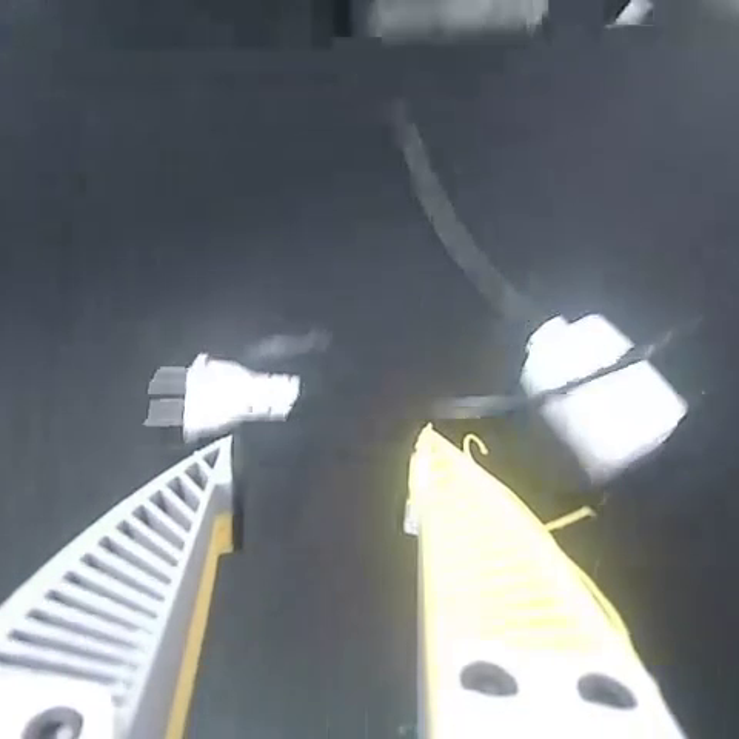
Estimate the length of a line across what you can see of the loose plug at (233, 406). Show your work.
True size ≈ 5.9 cm
Endpoints: (150, 387), (285, 418)
Size in pixels = sqrt((285 - 150)^2 + (418 - 387)^2) = 139 px
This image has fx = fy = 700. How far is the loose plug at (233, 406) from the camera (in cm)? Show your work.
Depth = focal length * true size / size in pixels = 700 * 5.9 / 139 = 29.7 cm
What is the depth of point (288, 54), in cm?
41.4
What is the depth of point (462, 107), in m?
0.37
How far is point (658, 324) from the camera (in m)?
0.29
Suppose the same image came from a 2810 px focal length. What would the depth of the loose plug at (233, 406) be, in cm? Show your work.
Depth = focal length * true size / size in pixels = 2810 * 5.9 / 139 = 119.3 cm
